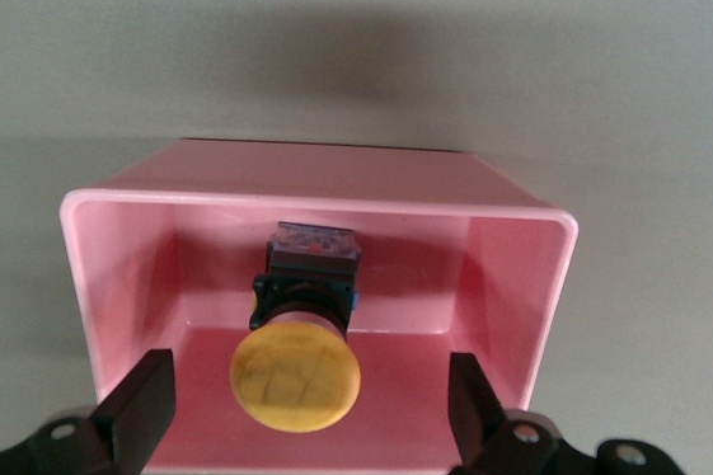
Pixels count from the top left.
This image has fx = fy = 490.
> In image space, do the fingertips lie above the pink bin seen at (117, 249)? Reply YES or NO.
NO
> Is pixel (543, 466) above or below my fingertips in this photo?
below
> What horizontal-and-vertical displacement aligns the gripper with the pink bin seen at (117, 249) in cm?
left 6.4 cm, up 4.0 cm
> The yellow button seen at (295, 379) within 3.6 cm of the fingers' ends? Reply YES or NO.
YES
